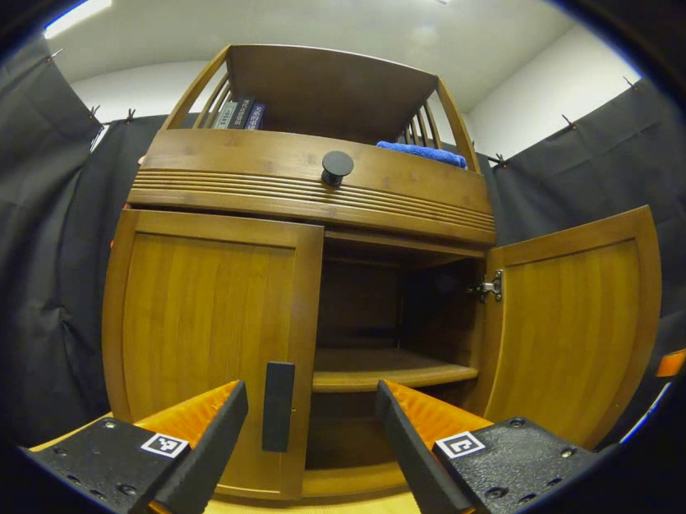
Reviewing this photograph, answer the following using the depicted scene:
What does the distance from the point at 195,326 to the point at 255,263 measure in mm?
116

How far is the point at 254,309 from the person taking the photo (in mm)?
288

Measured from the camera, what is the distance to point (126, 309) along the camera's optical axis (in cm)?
24.5

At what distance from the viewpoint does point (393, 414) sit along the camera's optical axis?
0.376 feet

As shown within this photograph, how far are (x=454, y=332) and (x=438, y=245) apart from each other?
0.663 ft

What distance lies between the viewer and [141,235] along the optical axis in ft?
0.868

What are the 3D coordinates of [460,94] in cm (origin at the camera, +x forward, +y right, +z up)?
(155.1, 97.3, 143.2)

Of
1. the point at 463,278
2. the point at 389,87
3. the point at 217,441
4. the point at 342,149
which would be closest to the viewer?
the point at 217,441

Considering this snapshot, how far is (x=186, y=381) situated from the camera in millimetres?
250

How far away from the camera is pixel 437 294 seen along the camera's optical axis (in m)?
0.520

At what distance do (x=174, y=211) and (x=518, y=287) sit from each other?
0.477m

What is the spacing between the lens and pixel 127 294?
0.248 metres

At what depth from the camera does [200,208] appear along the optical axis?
289mm

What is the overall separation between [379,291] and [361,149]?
441 millimetres

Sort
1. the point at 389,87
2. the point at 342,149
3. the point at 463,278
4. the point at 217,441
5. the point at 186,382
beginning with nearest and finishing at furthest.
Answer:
the point at 217,441 → the point at 186,382 → the point at 342,149 → the point at 463,278 → the point at 389,87

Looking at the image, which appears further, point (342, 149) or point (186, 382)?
point (342, 149)

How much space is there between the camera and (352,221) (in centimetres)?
32.6

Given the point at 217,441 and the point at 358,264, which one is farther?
the point at 358,264

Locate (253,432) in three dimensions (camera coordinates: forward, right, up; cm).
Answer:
(25.3, -10.7, -25.8)

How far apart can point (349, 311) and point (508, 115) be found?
5.764 feet

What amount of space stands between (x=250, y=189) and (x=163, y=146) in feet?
0.588

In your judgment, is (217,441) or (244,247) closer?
(217,441)

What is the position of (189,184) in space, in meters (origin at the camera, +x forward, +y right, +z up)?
(0.289, -0.198, 0.109)
